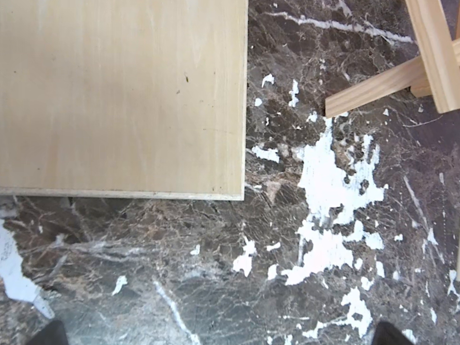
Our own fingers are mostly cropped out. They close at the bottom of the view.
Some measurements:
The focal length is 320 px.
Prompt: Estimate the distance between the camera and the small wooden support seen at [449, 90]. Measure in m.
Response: 0.180 meters.

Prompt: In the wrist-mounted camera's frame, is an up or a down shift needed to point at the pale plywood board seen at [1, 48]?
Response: Up.

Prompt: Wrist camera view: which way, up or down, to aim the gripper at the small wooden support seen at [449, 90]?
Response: Up.

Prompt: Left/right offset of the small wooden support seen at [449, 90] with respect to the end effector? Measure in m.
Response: Right 0.130 meters.

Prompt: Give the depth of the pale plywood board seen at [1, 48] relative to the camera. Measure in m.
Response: 0.155 meters.

